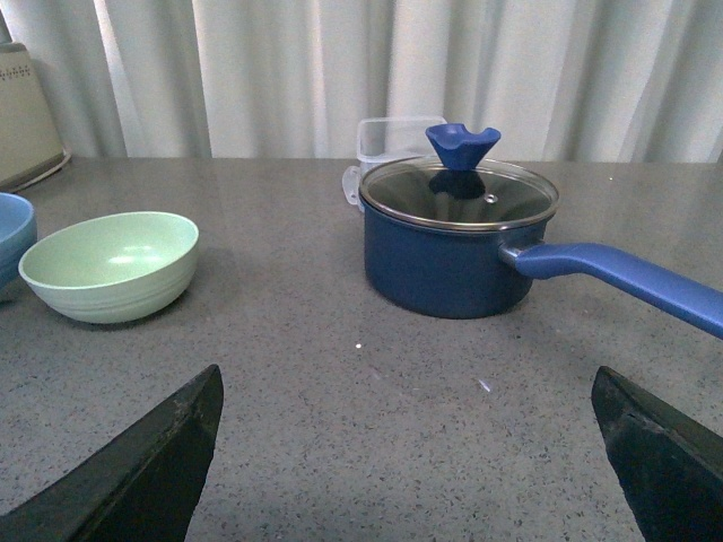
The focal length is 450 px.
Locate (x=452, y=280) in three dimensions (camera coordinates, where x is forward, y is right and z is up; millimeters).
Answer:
(354, 71, -3)

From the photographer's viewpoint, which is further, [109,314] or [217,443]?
[109,314]

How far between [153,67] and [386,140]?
39.4 cm

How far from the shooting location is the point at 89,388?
12.20 inches

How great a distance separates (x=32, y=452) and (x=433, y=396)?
0.249 meters

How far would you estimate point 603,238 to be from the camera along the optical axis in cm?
51.7

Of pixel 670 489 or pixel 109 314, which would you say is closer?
pixel 670 489

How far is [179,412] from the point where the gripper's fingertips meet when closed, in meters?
0.045

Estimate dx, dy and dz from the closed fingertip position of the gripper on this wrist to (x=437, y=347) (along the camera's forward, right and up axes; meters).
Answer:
(0.249, 0.051, -0.032)

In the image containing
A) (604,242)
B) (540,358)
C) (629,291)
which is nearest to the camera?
(629,291)

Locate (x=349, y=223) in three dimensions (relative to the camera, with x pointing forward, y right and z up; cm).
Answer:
(54.9, -1.5, 6.5)

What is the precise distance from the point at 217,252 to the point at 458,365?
0.288 meters

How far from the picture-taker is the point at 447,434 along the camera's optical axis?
0.910ft

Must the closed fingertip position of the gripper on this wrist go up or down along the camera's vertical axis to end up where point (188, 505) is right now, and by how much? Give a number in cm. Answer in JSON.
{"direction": "down", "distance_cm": 2.1}

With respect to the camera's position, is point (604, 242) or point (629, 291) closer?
point (629, 291)

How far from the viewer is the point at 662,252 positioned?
487 millimetres

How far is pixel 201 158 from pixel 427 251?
57.5 cm

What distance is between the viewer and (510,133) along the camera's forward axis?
754mm

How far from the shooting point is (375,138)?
74.9 cm

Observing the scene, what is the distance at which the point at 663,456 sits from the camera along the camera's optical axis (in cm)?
7.9

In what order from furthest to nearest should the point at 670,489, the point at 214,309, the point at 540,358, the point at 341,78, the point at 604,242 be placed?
the point at 341,78, the point at 604,242, the point at 214,309, the point at 540,358, the point at 670,489

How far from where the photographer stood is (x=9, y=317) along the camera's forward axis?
1.245 ft

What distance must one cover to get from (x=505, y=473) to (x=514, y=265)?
0.472 feet

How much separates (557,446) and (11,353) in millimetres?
395

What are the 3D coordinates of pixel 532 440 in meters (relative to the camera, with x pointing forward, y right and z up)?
(0.273, 0.104, -0.100)

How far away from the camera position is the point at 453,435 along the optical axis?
10.89 inches

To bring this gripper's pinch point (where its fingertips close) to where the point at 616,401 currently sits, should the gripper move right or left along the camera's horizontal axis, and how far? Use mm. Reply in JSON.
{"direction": "right", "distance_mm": 44}
